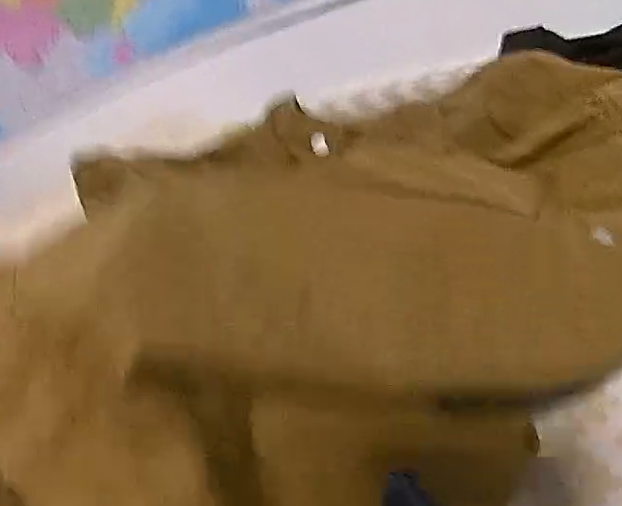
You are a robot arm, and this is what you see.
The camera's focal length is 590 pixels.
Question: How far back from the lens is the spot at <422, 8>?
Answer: 50.7 cm

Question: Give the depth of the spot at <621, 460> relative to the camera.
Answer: 19.5 cm

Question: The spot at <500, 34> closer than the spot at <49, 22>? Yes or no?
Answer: yes

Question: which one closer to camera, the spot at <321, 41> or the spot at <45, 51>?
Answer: the spot at <321, 41>

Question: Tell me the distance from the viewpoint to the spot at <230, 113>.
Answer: 63.8 cm

